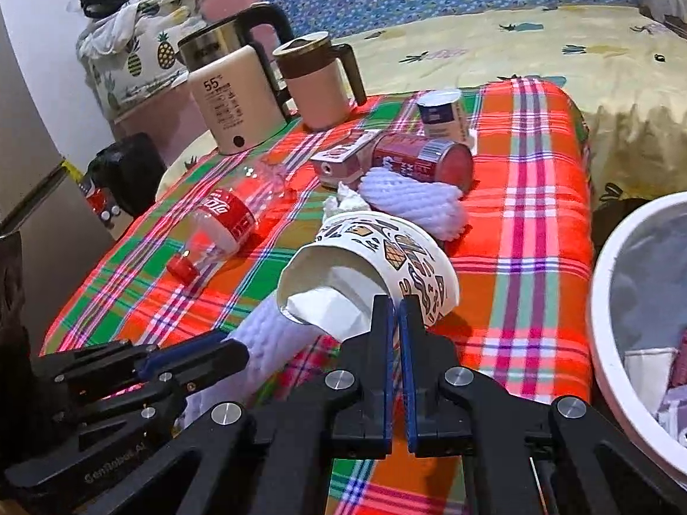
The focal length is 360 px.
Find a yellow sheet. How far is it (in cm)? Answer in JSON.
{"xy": [664, 135], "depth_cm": 48.5}
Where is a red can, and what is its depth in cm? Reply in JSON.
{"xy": [415, 156], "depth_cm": 29.8}
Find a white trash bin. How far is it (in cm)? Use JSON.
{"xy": [684, 263], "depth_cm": 23.9}
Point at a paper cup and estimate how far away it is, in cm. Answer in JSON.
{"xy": [363, 255], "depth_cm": 13.8}
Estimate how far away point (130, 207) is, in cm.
107.7
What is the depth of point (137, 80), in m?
0.986
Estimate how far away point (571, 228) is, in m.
0.246
